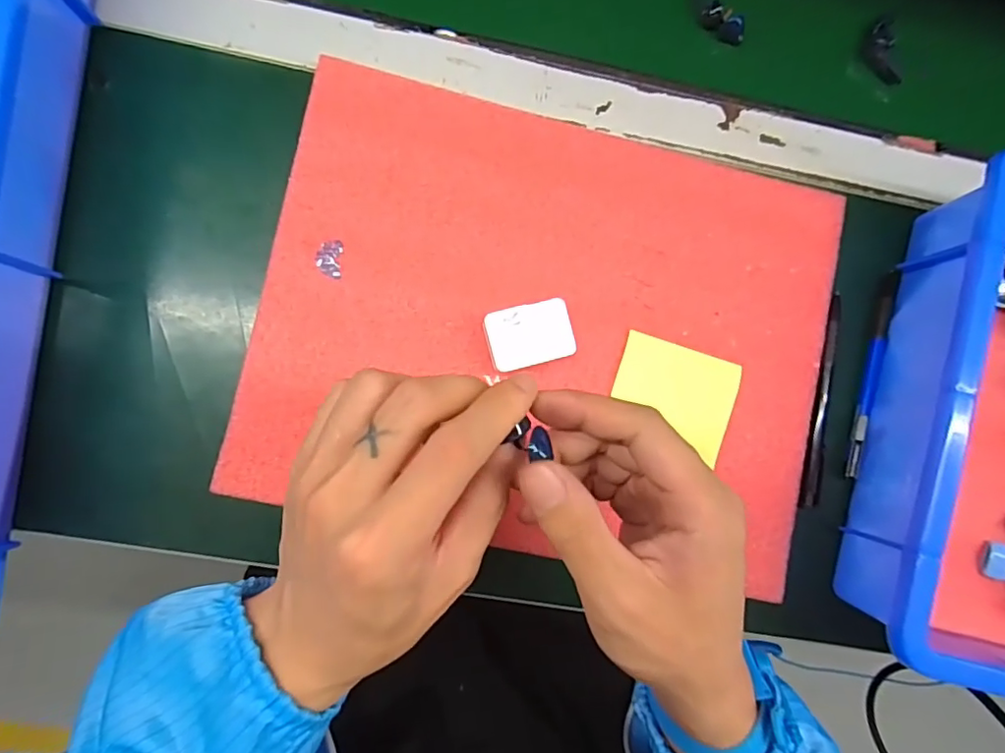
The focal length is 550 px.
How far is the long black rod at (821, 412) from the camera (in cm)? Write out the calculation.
Edges: (837, 291), (807, 507)
Physical size across the view ≈ 14.3 cm
Size in the image = √((837 - 807)² + (507 - 291)²) = 218 px
Depth = focal length · physical size / size in the image = 550 · 14.3 / 218 = 36.1 cm
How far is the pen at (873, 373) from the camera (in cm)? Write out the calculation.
Edges: (893, 268), (847, 478)
Physical size across the view ≈ 14.2 cm
Size in the image = √((893 - 847)² + (478 - 268)²) = 215 px
Depth = focal length · physical size / size in the image = 550 · 14.2 / 215 = 36.3 cm
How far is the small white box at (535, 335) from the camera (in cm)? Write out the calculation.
Edges: (488, 345), (571, 324)
Physical size across the view ≈ 5.1 cm
Size in the image = √((571 - 488)² + (345 - 324)²) = 86 px
Depth = focal length · physical size / size in the image = 550 · 5.1 / 86 = 32.6 cm
